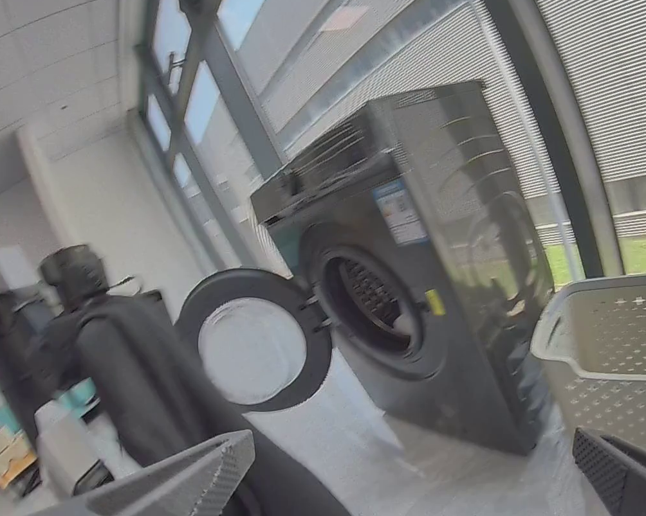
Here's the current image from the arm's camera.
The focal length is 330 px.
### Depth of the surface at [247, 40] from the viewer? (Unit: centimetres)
167.2 centimetres

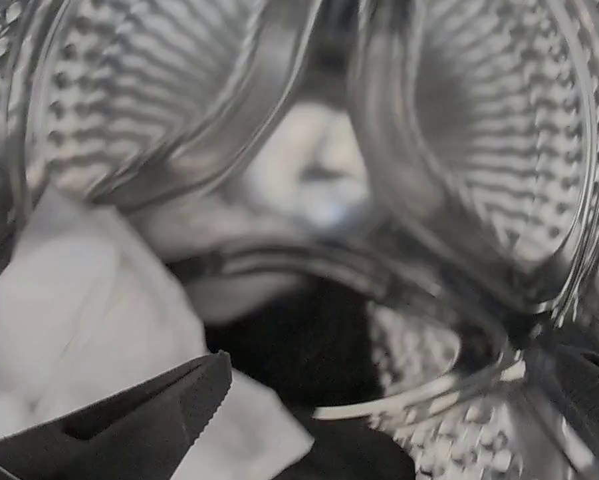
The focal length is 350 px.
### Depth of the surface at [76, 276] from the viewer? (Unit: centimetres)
19.5 centimetres

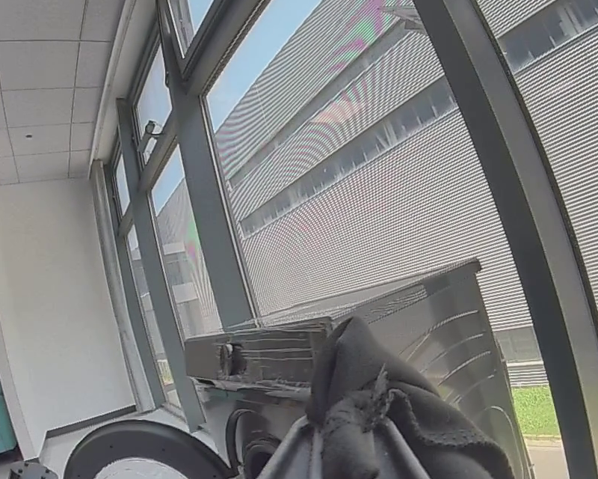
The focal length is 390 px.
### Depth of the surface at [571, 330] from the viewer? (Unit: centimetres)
58.6 centimetres

